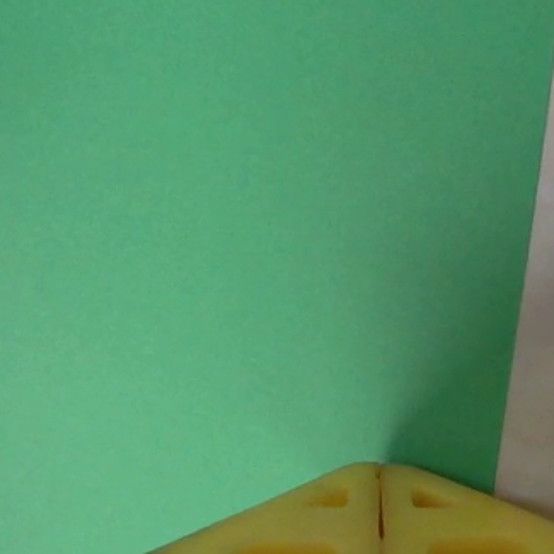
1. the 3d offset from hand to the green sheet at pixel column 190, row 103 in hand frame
0.027 meters left, 0.049 meters up, 0.027 meters forward
